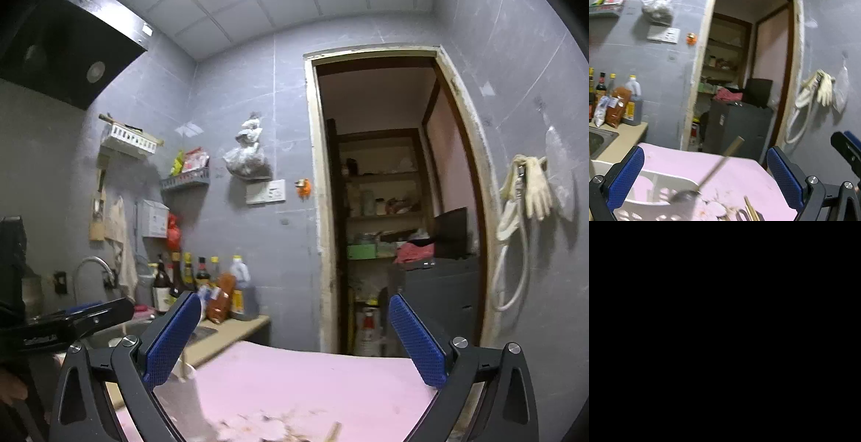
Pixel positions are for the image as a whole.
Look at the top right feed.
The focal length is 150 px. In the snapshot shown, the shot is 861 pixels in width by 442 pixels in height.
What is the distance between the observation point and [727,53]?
7.059ft

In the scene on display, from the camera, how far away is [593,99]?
0.530m

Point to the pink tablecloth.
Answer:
[737, 174]

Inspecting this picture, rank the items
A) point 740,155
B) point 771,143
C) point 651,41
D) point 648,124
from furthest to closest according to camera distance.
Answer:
point 740,155 → point 771,143 → point 648,124 → point 651,41

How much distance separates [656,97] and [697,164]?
1.545 feet

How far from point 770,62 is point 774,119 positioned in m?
0.667

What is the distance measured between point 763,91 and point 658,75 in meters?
1.072

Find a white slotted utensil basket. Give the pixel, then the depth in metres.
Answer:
(654,216), 0.142 metres

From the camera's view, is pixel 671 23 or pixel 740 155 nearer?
pixel 671 23

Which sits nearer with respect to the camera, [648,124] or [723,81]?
[648,124]

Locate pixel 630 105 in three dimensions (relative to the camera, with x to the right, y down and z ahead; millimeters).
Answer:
(-454, -23, 623)

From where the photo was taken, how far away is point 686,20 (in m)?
0.713

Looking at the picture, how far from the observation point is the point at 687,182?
20.7 centimetres

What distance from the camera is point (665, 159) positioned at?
443 millimetres

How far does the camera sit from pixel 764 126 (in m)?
1.447

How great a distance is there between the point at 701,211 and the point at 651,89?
66.8 cm

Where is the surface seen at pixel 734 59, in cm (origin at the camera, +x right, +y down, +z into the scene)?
(16.8, -77.6, 219.8)

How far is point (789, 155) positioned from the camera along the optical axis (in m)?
1.092

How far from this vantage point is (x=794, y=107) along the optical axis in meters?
0.965

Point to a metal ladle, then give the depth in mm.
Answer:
[684, 197], 161 mm
